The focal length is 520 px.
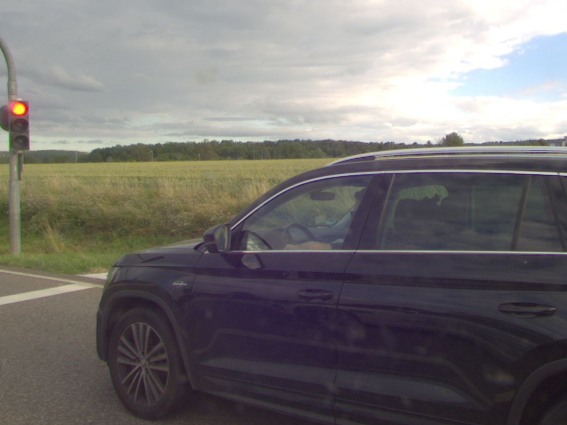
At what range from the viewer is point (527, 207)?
85.3 inches

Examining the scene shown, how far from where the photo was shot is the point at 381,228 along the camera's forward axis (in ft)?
8.18

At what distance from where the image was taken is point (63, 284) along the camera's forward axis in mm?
8446

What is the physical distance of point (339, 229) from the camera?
4.42 m

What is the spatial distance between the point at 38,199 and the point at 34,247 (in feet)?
18.2

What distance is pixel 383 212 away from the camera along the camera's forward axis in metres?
2.68

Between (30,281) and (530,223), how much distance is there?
8245mm

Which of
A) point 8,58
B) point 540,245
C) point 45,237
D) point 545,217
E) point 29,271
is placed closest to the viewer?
point 540,245

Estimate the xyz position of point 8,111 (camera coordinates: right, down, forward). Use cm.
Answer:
(-637, -229, 1271)

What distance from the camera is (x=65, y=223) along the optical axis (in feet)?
54.4

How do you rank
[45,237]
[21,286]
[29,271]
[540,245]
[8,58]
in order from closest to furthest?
[540,245] < [21,286] < [29,271] < [8,58] < [45,237]

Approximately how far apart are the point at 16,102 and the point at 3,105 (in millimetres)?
360

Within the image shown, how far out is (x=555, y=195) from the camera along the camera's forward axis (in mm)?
2143

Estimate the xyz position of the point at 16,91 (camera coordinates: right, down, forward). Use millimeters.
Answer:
(-6178, -2746, 12649)

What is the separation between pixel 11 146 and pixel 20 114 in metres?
0.73

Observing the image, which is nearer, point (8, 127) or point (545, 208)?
point (545, 208)

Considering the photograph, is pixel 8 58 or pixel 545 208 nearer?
pixel 545 208

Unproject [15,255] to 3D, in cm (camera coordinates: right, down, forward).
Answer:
(-543, 82, 1128)

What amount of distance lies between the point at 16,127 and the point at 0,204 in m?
8.67

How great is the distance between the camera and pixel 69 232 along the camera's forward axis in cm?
1635

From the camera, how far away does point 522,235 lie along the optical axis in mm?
2291

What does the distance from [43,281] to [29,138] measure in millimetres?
5116
